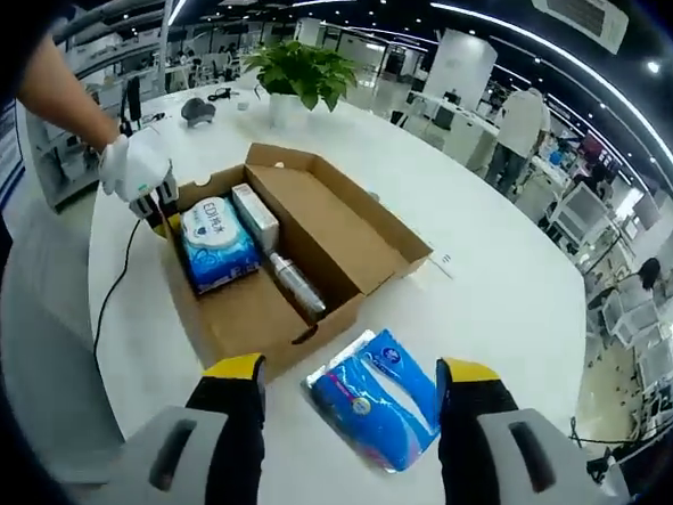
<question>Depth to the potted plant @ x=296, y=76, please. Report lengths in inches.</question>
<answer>22.2 in</answer>
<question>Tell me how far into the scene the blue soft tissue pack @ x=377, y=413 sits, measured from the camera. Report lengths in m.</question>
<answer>0.182 m</answer>
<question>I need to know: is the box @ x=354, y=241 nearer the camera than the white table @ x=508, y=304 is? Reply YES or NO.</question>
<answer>YES</answer>
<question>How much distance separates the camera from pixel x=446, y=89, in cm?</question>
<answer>400.5 cm</answer>
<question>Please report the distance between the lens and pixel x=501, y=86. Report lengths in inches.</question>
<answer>138.8 in</answer>
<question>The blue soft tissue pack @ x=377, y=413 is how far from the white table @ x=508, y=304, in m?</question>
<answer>0.375 m</answer>
